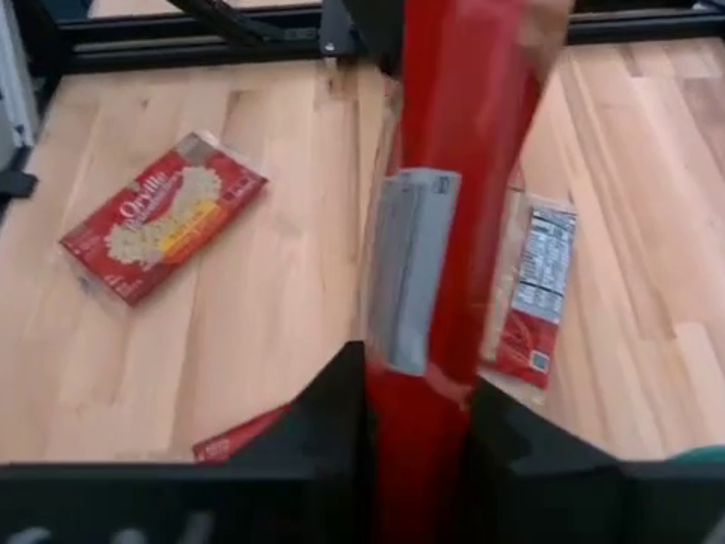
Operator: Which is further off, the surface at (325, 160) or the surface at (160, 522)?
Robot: The surface at (325, 160) is further.
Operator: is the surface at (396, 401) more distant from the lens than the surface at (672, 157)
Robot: no
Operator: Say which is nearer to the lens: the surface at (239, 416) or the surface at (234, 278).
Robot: The surface at (239, 416) is closer to the camera.
